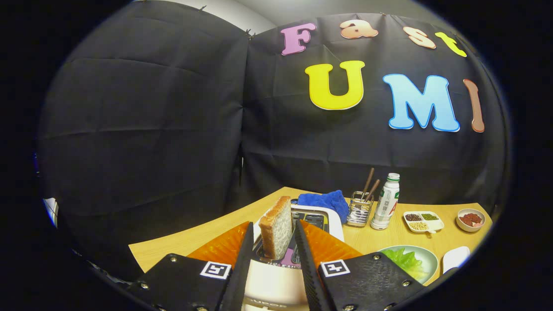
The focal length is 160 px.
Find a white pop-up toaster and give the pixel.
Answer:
(276, 281)

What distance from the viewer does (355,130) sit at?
65.7 cm

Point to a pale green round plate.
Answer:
(427, 257)

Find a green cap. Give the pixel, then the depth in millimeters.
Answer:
[394, 177], 365 millimeters

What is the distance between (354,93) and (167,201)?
1072 mm

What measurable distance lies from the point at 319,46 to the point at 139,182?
1237mm

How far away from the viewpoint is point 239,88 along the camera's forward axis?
984mm

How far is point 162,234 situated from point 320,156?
94.4 centimetres

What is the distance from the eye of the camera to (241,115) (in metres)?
1.03

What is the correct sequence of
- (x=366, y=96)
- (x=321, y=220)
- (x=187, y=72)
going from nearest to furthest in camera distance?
(x=321, y=220)
(x=366, y=96)
(x=187, y=72)

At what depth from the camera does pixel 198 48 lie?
2.198 ft

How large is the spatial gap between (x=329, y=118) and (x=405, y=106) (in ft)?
1.23

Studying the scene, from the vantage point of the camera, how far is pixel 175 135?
682mm

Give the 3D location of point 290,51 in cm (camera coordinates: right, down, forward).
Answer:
(8.8, -75.7, 82.9)

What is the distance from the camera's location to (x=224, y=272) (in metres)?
0.06

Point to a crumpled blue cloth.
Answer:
(325,202)

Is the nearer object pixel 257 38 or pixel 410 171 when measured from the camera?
pixel 410 171

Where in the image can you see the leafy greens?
(406, 262)

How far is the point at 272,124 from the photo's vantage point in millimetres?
903

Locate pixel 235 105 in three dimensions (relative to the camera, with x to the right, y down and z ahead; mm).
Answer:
(-262, -366, 974)

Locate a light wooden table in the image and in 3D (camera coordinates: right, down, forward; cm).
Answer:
(176,244), at (-26.7, 27.1, 31.2)

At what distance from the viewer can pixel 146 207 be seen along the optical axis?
1.816 feet

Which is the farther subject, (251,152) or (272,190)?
(251,152)
